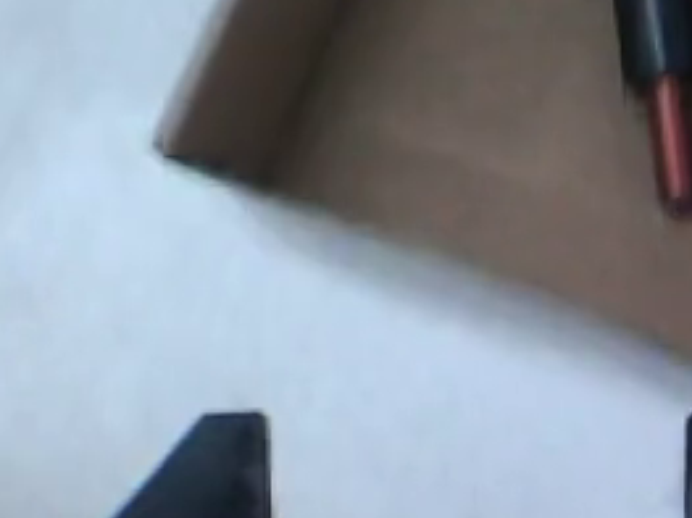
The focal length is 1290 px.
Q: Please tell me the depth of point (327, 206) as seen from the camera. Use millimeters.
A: Roughly 310 mm
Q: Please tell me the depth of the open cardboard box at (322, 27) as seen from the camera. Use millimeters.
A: Roughly 313 mm
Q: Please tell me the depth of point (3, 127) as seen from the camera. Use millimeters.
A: Roughly 324 mm
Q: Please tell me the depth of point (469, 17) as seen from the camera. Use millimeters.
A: Roughly 309 mm
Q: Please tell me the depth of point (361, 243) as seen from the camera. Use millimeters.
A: Roughly 306 mm
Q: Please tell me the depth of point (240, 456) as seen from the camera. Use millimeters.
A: Roughly 106 mm
